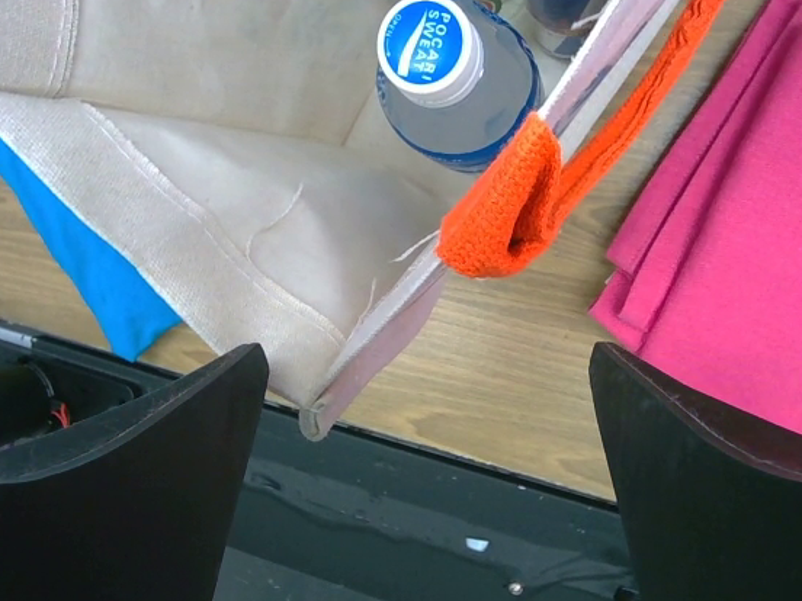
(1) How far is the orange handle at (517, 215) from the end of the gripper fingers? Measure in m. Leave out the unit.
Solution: 0.04
